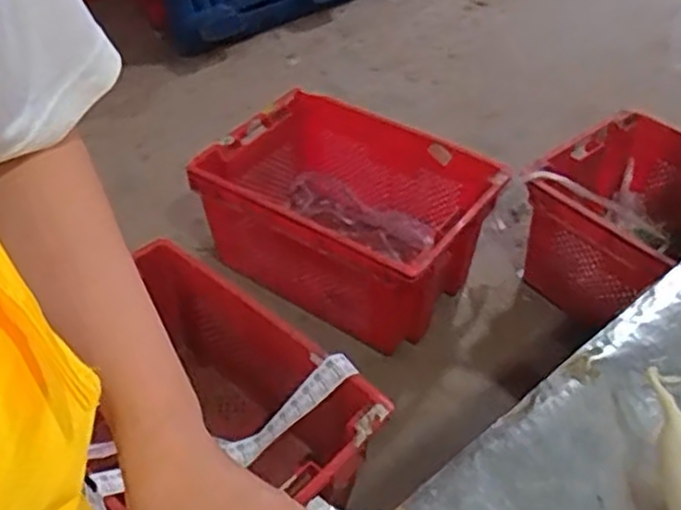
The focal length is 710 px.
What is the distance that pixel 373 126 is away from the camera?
1.927 metres

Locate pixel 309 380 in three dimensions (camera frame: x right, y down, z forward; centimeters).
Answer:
(-5.7, 22.9, 129.9)

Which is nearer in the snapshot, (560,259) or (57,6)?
(57,6)

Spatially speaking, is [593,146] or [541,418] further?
[593,146]

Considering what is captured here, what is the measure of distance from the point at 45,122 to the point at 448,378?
1.476 m

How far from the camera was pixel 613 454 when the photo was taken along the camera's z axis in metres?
0.589

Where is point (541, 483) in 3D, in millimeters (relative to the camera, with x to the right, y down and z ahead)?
(160, 182, 568)

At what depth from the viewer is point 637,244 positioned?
1564 millimetres

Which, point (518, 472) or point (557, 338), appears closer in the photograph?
point (518, 472)

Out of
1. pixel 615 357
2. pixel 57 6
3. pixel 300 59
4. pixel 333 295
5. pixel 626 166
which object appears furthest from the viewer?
pixel 300 59

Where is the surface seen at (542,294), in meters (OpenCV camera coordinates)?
(0.532, 0.104, 1.891)

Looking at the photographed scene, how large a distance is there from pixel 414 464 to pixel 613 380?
109.5cm

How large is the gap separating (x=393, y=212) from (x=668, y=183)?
28.78 inches

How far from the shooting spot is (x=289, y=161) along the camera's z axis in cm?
200.1

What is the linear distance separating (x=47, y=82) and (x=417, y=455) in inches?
57.87

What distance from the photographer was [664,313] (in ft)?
2.316

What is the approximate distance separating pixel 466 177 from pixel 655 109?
24.81 inches

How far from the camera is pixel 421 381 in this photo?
68.96 inches

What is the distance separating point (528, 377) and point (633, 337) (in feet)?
3.980

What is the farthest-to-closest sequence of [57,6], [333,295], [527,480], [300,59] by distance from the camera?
[300,59]
[333,295]
[527,480]
[57,6]

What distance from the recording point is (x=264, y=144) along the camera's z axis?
6.411 ft

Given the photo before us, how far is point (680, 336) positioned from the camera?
67.7 centimetres

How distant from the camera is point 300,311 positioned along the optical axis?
1830mm
